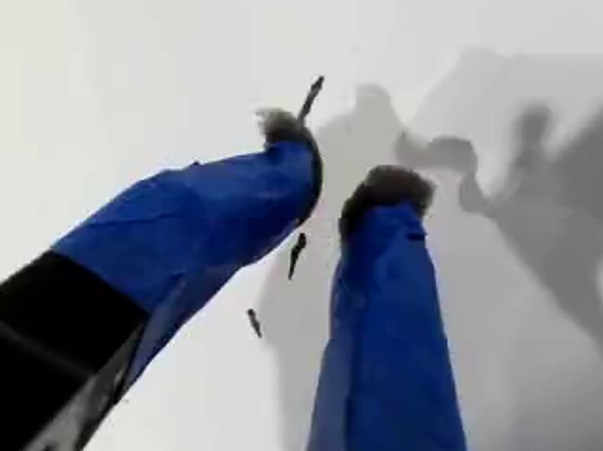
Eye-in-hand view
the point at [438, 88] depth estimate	0.178 m
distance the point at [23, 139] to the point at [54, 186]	0.014 m
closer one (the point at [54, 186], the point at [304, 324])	The point at [304, 324]
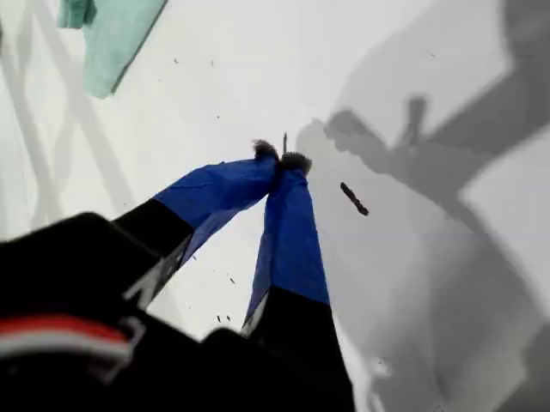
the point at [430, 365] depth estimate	0.156 m
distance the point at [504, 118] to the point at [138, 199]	0.238 m
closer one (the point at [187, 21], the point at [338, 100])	The point at [338, 100]
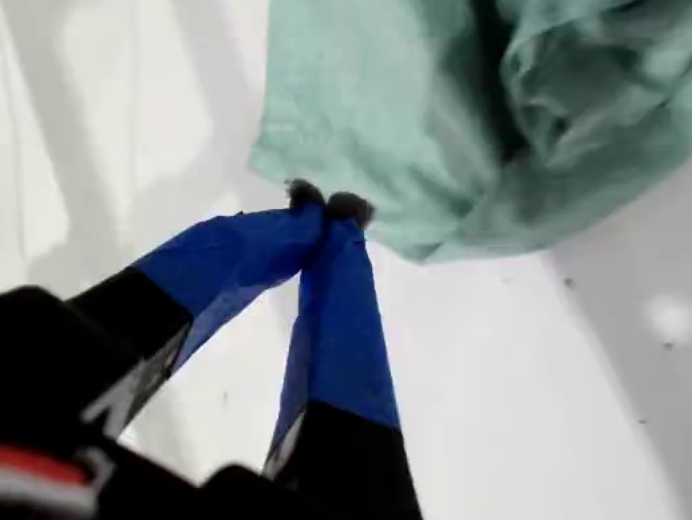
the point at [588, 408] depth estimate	0.251 m
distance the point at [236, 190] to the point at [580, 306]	0.187 m
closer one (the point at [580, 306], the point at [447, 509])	The point at [580, 306]
